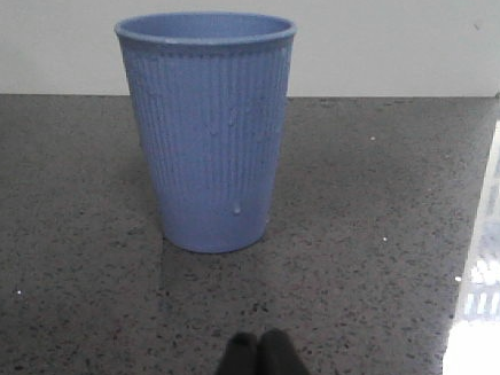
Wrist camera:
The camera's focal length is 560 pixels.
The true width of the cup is 6.5 cm.
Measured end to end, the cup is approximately 12.1 cm.
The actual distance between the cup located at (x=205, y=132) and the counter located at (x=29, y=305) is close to 10.8 cm.
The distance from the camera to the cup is 23.1 cm.
